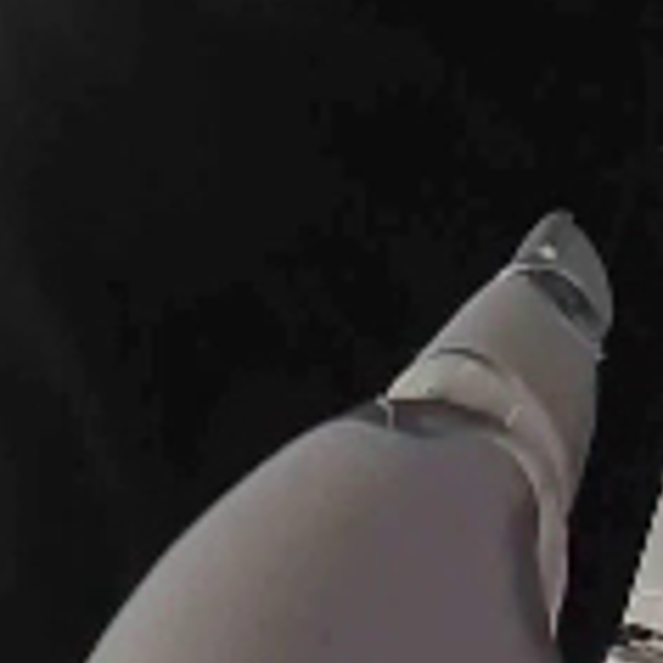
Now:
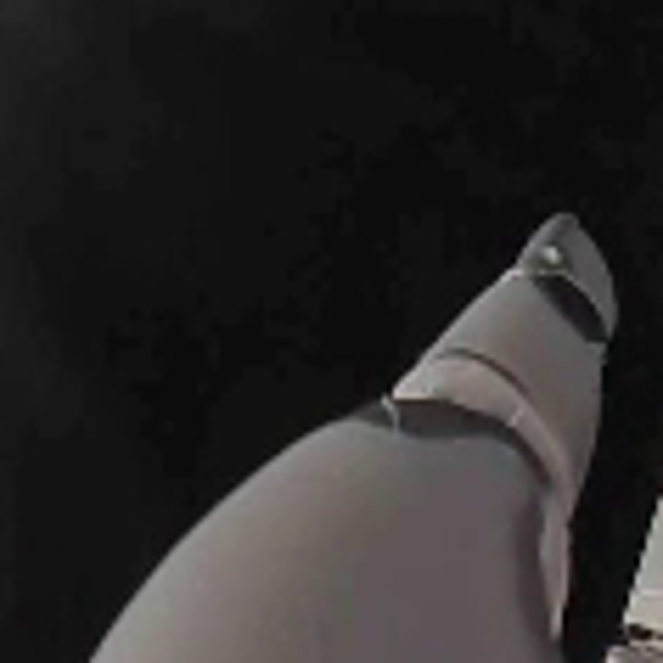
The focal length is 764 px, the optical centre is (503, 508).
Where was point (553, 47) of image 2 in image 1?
[554, 9]
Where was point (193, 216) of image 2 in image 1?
[197, 172]
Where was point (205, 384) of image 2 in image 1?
[208, 338]
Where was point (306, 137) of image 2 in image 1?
[308, 95]
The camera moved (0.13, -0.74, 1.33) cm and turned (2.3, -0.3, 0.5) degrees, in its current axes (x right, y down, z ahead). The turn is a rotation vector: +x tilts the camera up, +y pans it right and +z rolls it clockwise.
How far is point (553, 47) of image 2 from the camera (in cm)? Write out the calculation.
In image 1: (554, 9)
Lens distortion: too large to triangulate
Estimated depth ≈ 68.4 cm
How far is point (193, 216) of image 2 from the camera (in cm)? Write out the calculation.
In image 1: (197, 172)
Lens distortion: too large to triangulate
Estimated depth ≈ 73.0 cm
